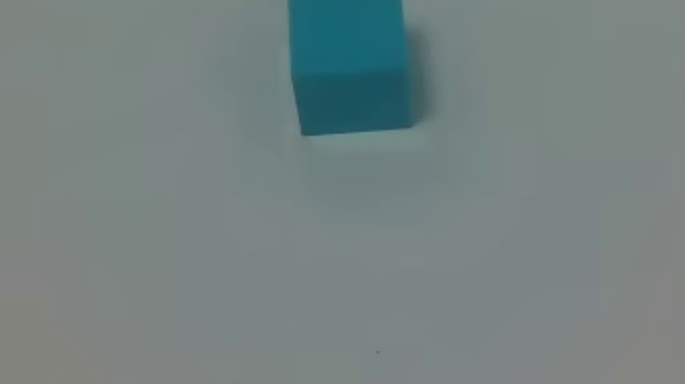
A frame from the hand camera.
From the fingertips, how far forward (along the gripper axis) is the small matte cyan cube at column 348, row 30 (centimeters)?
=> About 28.4 cm.
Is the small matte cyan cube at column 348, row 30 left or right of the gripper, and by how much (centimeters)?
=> Right: 2.2 cm.
